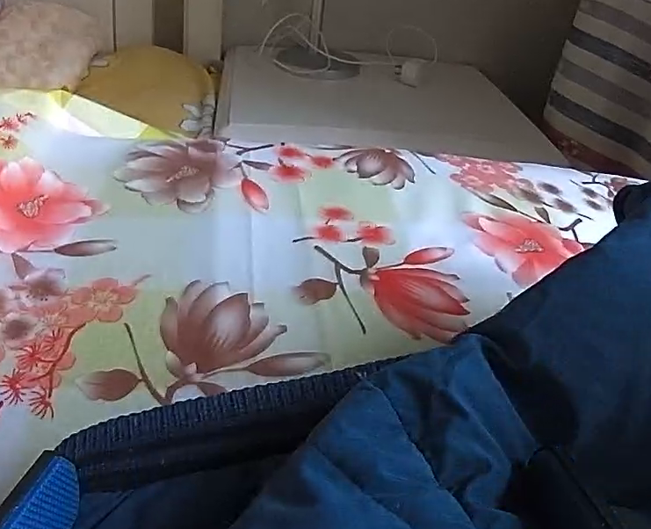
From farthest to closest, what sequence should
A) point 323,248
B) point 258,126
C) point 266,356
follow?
point 258,126 > point 323,248 > point 266,356

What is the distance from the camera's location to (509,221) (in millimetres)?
329

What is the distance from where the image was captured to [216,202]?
0.991ft

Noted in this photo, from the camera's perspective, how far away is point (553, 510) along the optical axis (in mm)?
96

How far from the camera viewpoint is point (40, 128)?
318mm

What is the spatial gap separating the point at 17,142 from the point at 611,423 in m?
0.342

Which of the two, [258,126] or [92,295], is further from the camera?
[258,126]

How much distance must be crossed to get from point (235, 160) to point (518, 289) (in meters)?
0.189

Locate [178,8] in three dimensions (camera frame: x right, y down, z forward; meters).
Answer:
(-0.272, -0.493, 0.928)

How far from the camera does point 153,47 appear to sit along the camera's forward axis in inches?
36.34

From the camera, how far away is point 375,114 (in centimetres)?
82.6

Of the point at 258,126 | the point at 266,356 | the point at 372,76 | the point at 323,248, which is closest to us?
the point at 266,356

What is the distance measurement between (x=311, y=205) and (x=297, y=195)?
12 mm

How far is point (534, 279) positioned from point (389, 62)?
0.839 meters

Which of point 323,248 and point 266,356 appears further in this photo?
point 323,248

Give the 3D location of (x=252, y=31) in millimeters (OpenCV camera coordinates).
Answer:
(-139, -462, 998)

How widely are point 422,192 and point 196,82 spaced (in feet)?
2.093

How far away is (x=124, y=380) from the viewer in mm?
201

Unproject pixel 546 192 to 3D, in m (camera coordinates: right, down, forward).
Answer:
(0.161, -0.055, 0.372)

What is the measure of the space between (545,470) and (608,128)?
90.5 cm

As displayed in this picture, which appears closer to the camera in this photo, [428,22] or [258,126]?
[258,126]

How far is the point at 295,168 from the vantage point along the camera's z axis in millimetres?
342

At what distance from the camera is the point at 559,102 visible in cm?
89.2
